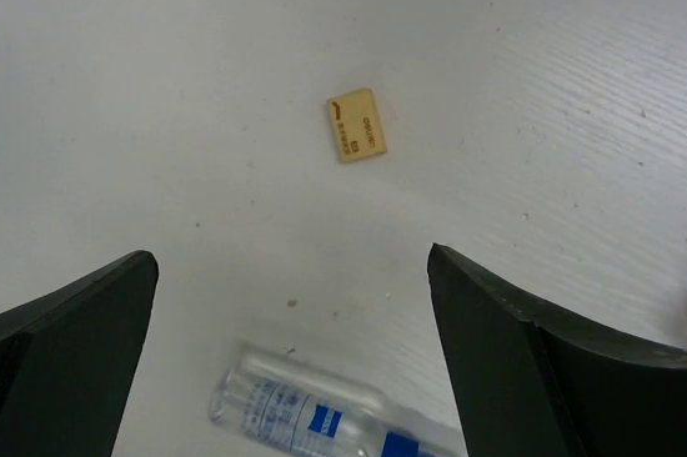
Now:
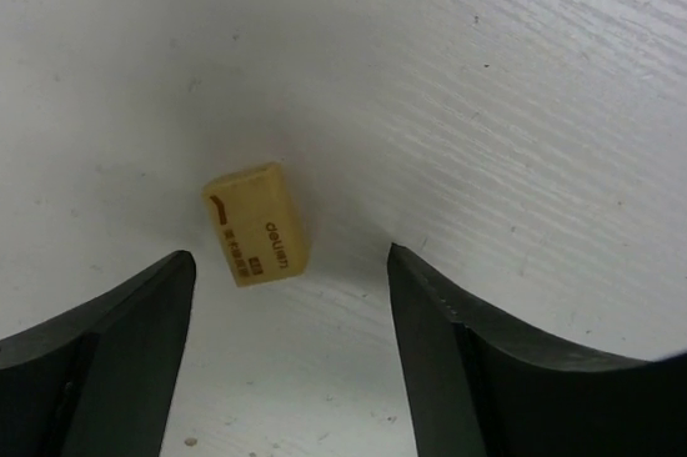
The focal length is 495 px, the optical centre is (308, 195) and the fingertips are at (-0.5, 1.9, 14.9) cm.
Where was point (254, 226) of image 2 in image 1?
[356, 120]
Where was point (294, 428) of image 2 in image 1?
[369, 290]
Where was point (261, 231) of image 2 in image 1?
[360, 123]
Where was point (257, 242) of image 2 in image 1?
[357, 131]
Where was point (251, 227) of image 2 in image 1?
[354, 121]
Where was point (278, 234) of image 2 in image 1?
[370, 125]
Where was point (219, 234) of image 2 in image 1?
[335, 125]
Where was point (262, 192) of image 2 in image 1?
[362, 100]
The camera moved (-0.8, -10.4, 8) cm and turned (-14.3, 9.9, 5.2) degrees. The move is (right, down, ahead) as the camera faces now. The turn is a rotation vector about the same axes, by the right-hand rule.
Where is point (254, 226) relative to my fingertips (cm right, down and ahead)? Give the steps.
In image 1: (356, 120)
Lens distortion: small
Without the rotation = (356, 120) rotated by (14.3, -9.9, -5.2) degrees = (257, -15)
Shift in y = -15 - 226 = -241 px
Pixels from centre = -15 - 195 = -210 px
Depth = (focal length * move down - pixels from centre * move ahead) / shift = (495 * (-10.4) - (-210) * 8) / (-241) = (-5148 - (-1680)) / (-241) = -3468 / (-241) = 14.4 cm
Right of the camera = (x - centre x) * depth / focal length = (254 - 308) * 14.4 / 495 = -1.6 cm
Down from the camera = (y - centre y) * depth / focal length = (226 - 195) * 14.4 / 495 = 0.9 cm
From the fingertips = (right, down, depth) - fingertips = (-1.6, 0.9, 14.4) - (-0.5, 1.9, 14.9) = (-1.1, -1.0, -0.5) cm
Would closing now pinch that exact spot? maybe
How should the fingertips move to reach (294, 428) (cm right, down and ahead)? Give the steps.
In image 1: (369, 290)
Lens distortion: small
Without the rotation = (369, 290) rotated by (14.3, -9.9, -5.2) degrees = (285, 163)
Shift in y = 163 - 428 = -265 px
Pixels from centre = 163 - 195 = -32 px
Depth = (focal length * move down - pixels from centre * move ahead) / shift = (495 * (-10.4) - (-32) * 8) / (-265) = (-5148 - (-256)) / (-265) = -4892 / (-265) = 18.5 cm
Right of the camera = (x - centre x) * depth / focal length = (294 - 308) * 18.5 / 495 = -0.5 cm
Down from the camera = (y - centre y) * depth / focal length = (428 - 195) * 18.5 / 495 = 8.7 cm
From the fingertips = (right, down, depth) - fingertips = (-0.5, 8.7, 18.5) - (-0.5, 1.9, 14.9) = (0.0, 6.8, 3.6) cm
Would closing now pinch that exact spot? no
